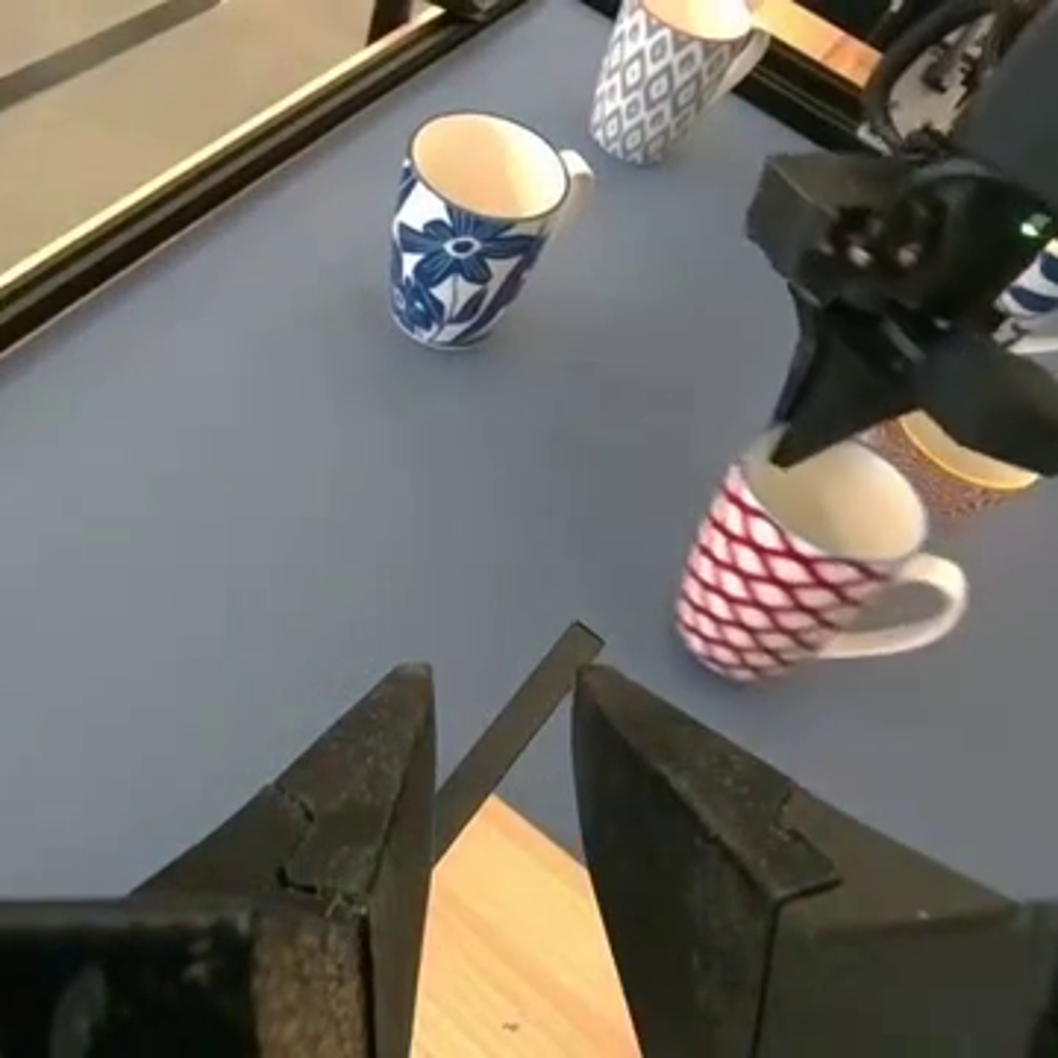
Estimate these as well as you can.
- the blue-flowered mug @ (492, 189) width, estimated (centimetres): 7.9
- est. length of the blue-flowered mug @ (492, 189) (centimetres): 12.6
